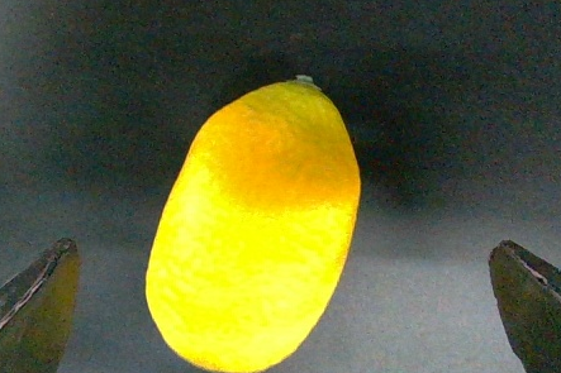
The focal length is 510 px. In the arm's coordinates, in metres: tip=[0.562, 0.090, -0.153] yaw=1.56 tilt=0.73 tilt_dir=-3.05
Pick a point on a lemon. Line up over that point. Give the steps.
Lemon: at (255, 230)
Spot straight below the gripper: (278, 257)
Gap right in the picture ≈ -0.006 m
Gap up in the picture ≈ 0.006 m
Picture right, in the arm's axes = (cos(yaw), sin(yaw)) = (cos(1.56), sin(1.56)) = (0.011, 1.000)
Picture up, in the arm's axes = (-sin(yaw), cos(yaw)) = (-1.000, 0.011)
Move = gap right × picture right + gap up × picture up = -0.006 × (0.011, 1.000) + 0.006 × (-1.000, 0.011) = (-0.006, -0.006) m
Goal = tip + move = (0.562, 0.090) + (-0.006, -0.006) = (0.556, 0.084) m
Length of the move = √((-0.006)² + (-0.006)²) = 0.008 m
Lined up already (within 0.02 m)? 0.008 < 0.02, so yes
